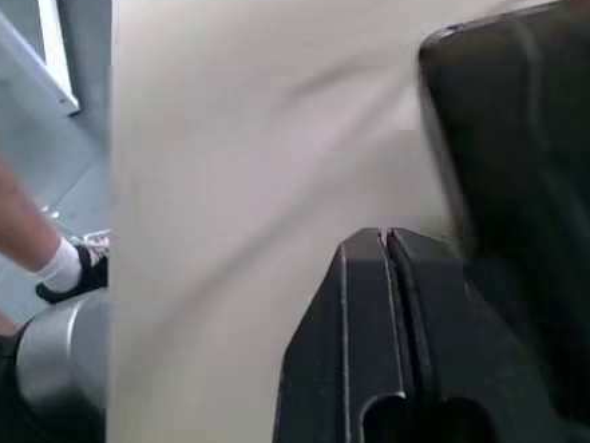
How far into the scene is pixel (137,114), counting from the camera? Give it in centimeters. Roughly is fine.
23 cm
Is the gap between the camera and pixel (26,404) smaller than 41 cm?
Yes
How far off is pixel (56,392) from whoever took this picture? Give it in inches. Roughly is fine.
12 in
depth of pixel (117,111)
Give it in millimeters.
230 mm
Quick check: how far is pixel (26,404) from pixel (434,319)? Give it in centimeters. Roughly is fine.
32 cm
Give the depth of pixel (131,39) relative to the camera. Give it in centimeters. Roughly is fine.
25 cm
